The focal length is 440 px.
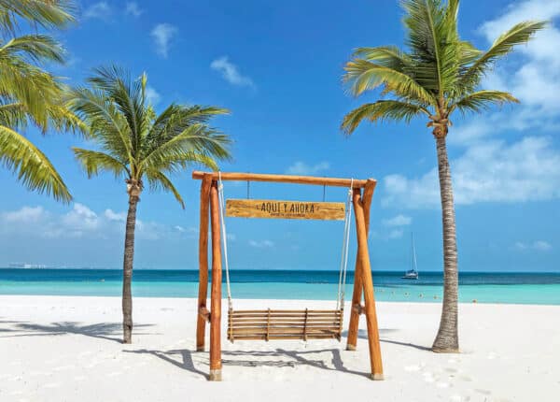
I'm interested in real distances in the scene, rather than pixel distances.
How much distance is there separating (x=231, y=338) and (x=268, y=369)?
0.83 meters

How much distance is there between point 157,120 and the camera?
28.1 feet

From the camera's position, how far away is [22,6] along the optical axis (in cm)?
557

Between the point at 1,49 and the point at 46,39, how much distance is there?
2.60 ft

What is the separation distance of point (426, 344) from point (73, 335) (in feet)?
23.5

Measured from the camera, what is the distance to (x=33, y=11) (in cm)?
569

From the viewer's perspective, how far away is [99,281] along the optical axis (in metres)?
58.0

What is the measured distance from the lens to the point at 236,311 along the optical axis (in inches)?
251

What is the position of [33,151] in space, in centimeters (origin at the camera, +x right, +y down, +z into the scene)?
(-382, -76, 680)

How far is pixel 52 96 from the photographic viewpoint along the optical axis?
659cm

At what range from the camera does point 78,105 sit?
7836 mm

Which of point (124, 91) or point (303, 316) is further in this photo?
point (124, 91)

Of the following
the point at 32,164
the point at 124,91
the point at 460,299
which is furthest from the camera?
the point at 460,299

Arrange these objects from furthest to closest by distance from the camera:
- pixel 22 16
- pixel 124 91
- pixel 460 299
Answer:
pixel 460 299, pixel 124 91, pixel 22 16

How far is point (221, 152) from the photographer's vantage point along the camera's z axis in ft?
28.3

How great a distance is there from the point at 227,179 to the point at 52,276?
8398cm

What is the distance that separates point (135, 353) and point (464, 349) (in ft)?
19.0

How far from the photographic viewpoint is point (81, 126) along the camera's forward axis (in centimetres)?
895

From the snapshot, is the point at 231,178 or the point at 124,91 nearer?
the point at 231,178

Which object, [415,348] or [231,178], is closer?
[231,178]

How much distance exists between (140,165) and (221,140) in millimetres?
1605

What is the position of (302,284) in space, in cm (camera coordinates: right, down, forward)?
(278, 1016, 5350)

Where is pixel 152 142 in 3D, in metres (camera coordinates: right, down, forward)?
(-2.46, -1.13, 8.51)
